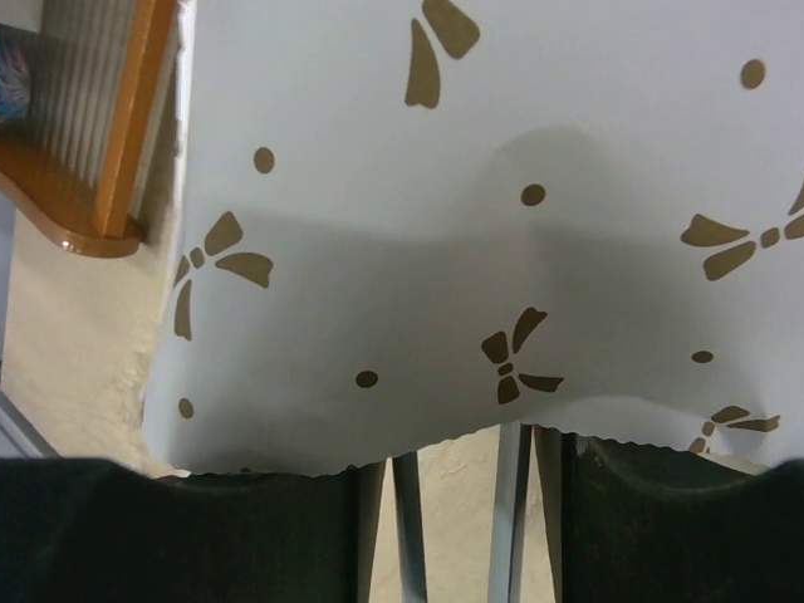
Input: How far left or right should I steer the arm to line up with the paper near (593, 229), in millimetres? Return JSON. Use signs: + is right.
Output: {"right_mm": 18}
